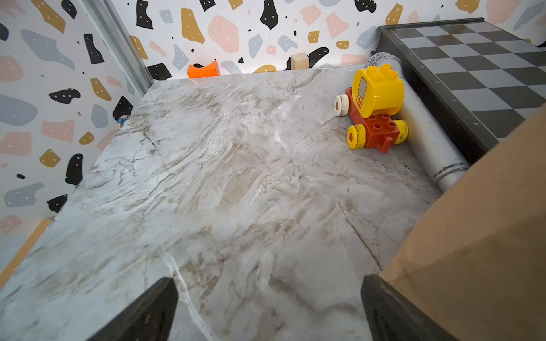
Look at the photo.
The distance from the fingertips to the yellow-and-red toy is 0.200 metres.
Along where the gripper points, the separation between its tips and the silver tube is 0.101 metres.
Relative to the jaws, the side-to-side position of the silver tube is 0.163 metres to the right.
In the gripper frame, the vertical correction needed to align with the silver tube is 0.018 metres up.
